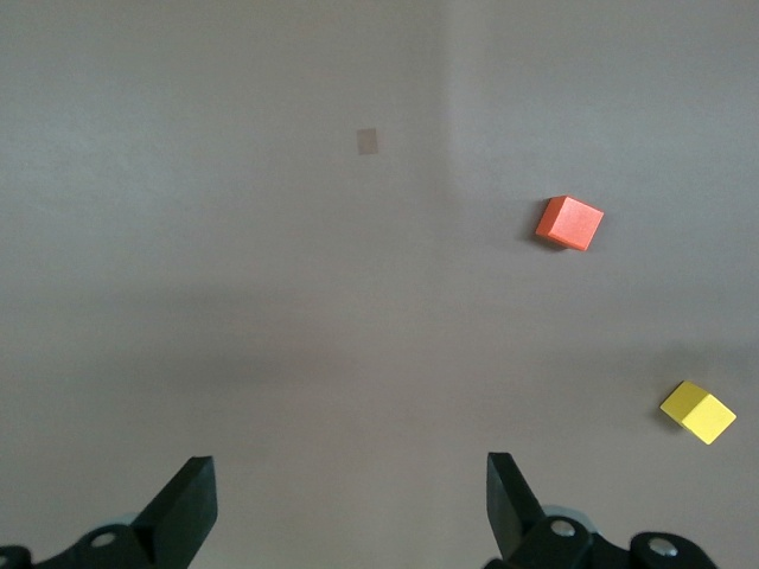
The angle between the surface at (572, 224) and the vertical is 88°.
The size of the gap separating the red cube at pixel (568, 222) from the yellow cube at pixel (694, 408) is 9.1 inches.
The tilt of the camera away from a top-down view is 9°.
